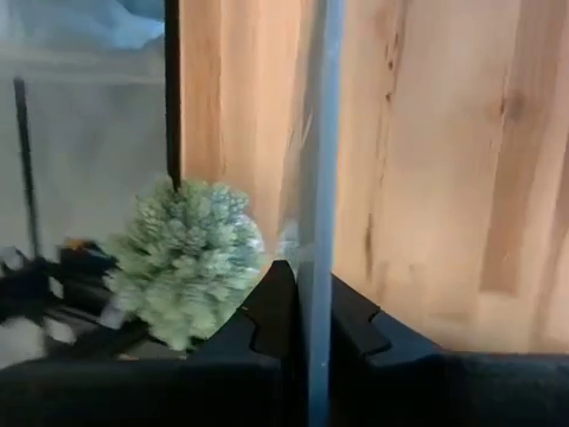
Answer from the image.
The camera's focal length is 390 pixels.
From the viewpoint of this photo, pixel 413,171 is 346 mm away.
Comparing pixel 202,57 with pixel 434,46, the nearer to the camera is pixel 434,46.
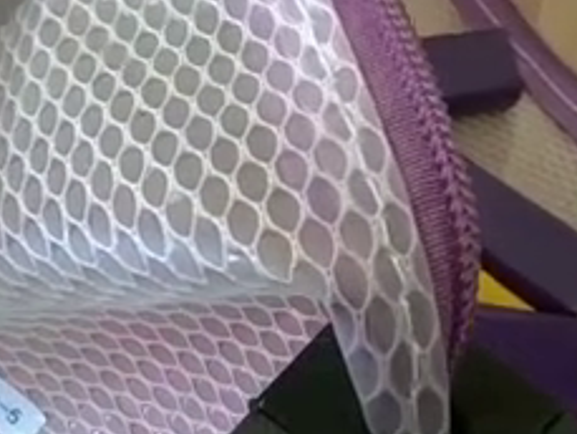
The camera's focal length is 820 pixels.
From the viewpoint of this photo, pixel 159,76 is 109 mm away.
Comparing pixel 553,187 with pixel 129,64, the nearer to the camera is pixel 129,64.
